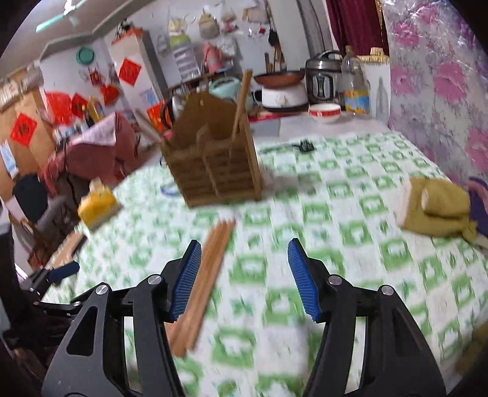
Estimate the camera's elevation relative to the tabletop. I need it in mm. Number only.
193
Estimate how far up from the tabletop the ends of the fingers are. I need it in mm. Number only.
91
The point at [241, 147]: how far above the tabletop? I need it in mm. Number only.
96
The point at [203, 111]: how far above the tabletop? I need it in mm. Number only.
157
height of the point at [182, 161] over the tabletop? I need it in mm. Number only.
95
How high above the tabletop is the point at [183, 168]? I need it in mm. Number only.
81
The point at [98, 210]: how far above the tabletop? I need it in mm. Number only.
38
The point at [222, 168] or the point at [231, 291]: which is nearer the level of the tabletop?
point at [231, 291]
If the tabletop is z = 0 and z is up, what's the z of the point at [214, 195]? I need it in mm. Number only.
18
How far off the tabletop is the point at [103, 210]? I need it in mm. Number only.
28
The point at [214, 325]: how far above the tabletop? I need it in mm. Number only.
0
